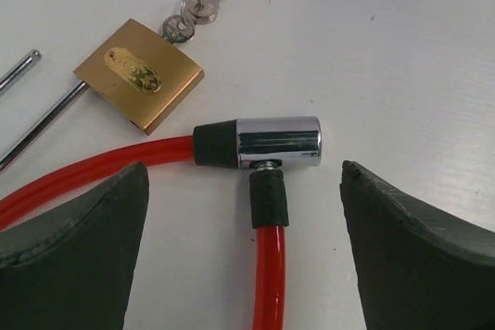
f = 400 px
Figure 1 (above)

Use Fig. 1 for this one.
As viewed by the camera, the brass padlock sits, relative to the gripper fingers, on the left.
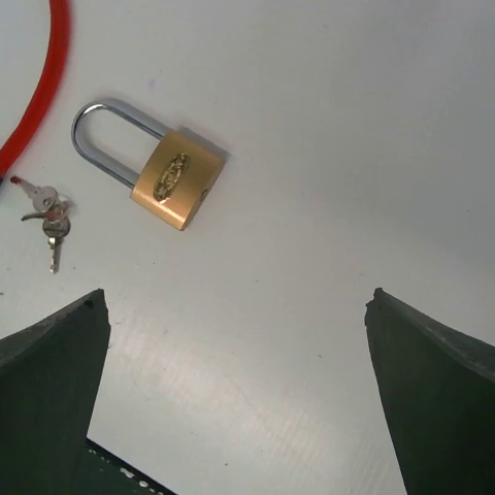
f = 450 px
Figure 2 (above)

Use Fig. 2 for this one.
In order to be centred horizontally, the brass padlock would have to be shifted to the right.
